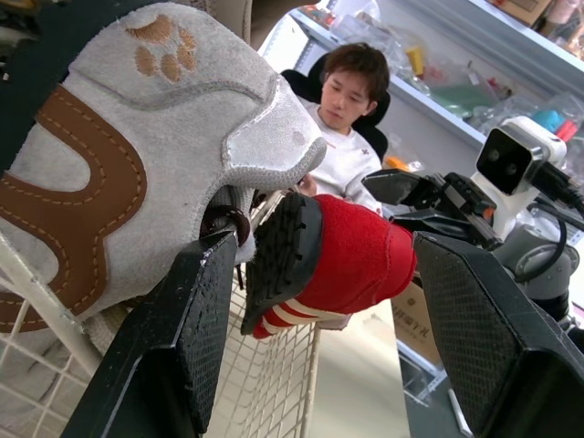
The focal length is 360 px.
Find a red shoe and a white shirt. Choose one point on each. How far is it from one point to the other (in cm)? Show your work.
Red shoe: pixel (329, 260), depth: about 15.4 cm
White shirt: pixel (351, 159), depth: about 120.2 cm
Gap across the image: about 27.9 cm
Depth gap = 120.2 - 15.4 = 104.8 cm
Total distance = sqrt(gap across the image^2 + depth gap^2) = sqrt(27.9^2 + 104.8^2) = 108.5 cm
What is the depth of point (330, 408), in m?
0.320
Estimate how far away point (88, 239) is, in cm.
9.0
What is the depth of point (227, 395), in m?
0.267
